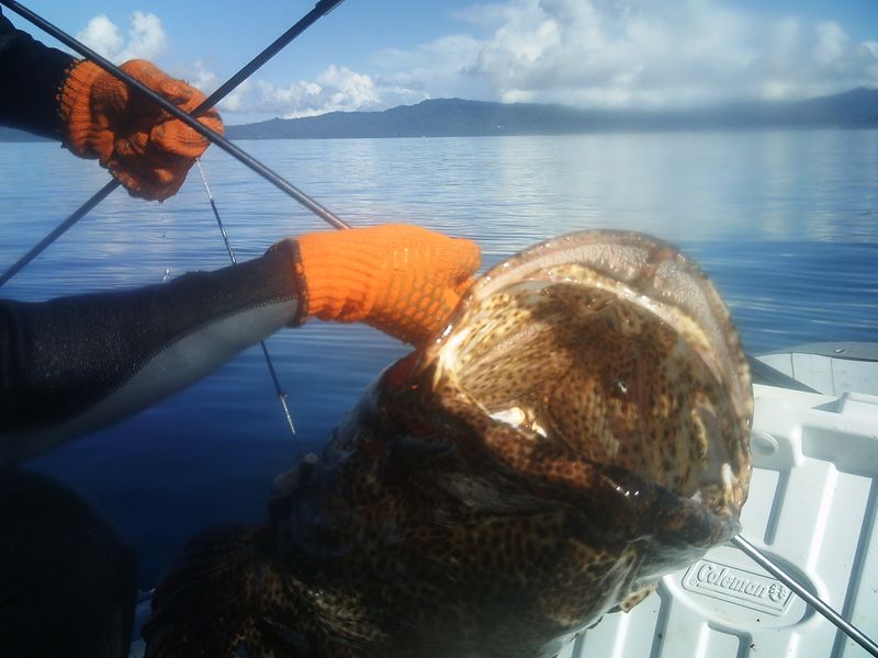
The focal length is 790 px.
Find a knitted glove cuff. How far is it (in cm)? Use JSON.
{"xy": [80, 111], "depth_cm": 89.5}
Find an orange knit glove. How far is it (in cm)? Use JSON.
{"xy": [383, 276], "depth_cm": 64.0}
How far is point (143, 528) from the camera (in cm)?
116.2
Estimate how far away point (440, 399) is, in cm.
42.0
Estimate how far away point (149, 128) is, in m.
0.92
